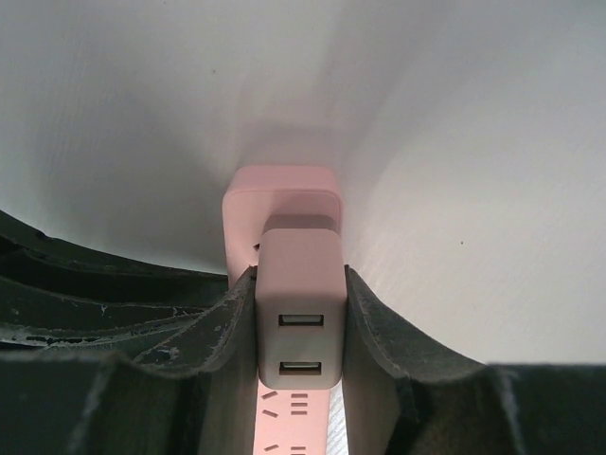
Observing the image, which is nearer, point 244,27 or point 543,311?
point 244,27

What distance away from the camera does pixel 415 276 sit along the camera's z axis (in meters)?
0.196

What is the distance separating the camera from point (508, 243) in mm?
187

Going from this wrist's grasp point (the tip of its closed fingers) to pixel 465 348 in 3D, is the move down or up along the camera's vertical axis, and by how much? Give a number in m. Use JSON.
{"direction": "down", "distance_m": 0.049}

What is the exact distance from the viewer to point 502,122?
15.9 cm

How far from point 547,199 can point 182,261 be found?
6.52 inches

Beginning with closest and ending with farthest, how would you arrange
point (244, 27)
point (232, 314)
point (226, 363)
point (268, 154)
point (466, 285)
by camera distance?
point (226, 363) → point (232, 314) → point (244, 27) → point (268, 154) → point (466, 285)

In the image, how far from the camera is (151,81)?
0.491ft

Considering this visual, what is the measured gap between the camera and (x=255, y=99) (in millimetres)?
153

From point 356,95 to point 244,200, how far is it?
0.058 m

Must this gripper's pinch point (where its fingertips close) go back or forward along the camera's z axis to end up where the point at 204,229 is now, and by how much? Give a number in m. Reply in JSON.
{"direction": "forward", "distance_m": 0.032}

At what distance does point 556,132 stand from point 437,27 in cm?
6.6

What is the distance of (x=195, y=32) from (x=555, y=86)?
0.441 ft

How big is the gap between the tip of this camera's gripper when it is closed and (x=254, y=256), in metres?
0.019

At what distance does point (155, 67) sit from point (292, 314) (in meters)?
0.101

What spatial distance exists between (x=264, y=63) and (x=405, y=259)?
106 mm

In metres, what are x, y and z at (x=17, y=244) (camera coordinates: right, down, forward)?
(-0.087, 0.005, 0.124)

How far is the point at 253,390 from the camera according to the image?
0.129 meters

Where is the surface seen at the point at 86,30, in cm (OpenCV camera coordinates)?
(-7.5, -6.8, 14.1)

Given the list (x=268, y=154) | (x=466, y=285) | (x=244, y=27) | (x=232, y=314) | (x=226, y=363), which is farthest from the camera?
(x=466, y=285)

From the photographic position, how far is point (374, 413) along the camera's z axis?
8.7 centimetres

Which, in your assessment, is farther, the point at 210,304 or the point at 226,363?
the point at 210,304

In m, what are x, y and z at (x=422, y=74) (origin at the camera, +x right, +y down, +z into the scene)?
(0.044, -0.056, 0.150)

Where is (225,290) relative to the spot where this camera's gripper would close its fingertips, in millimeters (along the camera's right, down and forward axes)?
(-33, 10, 25)

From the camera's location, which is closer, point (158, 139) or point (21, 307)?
point (21, 307)

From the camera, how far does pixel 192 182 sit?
0.558ft

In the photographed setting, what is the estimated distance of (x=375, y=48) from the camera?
0.145 metres
